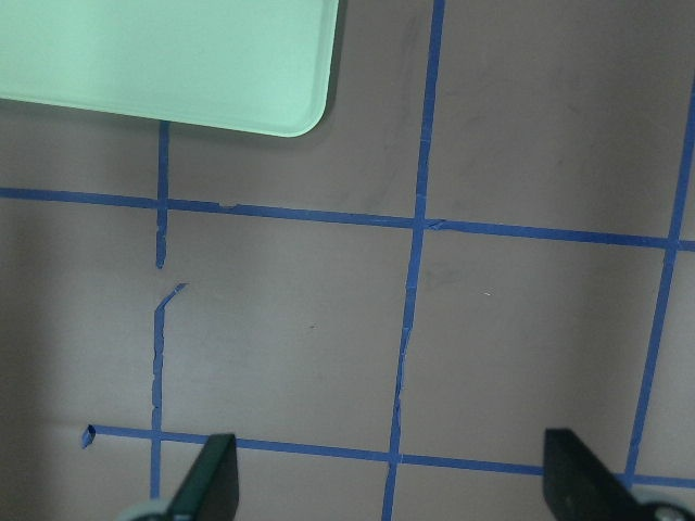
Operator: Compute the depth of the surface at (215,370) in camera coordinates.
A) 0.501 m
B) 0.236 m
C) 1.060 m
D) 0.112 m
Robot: A
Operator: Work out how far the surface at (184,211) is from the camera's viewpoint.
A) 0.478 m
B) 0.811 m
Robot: A
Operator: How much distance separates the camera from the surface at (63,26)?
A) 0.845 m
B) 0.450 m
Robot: B
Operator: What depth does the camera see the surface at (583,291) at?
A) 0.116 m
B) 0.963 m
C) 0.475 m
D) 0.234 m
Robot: C
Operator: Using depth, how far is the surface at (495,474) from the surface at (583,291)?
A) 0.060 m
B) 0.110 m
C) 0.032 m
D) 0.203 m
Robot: D
